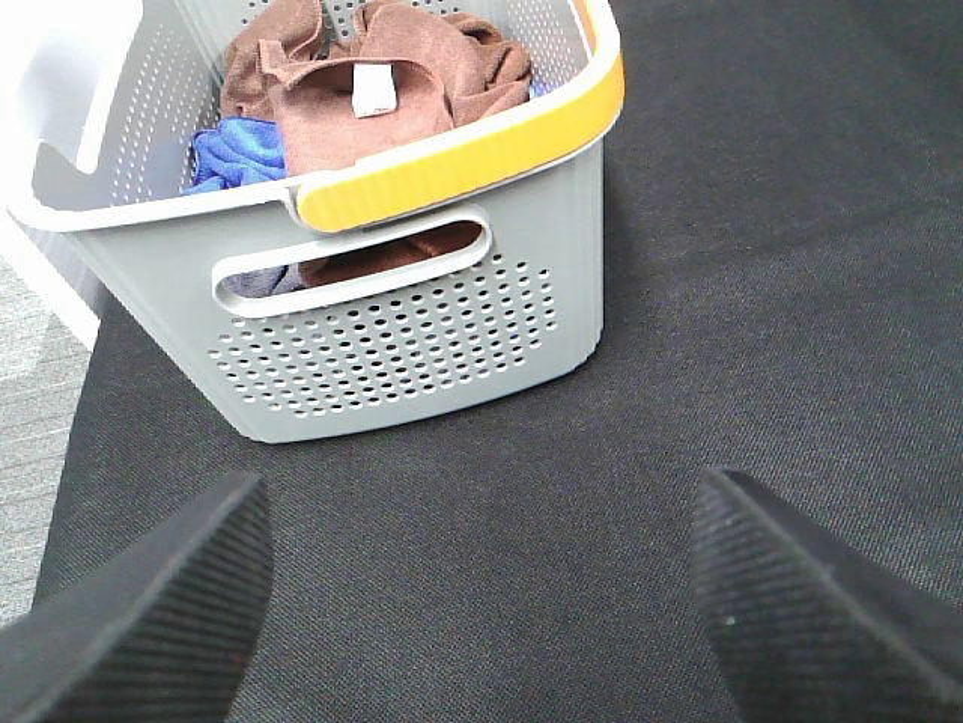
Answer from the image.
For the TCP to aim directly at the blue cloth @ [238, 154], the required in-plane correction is 0.152 metres to the left and 0.005 metres up.
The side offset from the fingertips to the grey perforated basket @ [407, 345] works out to 0.033 metres to the left.
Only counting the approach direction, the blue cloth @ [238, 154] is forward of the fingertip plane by 0.399 metres.
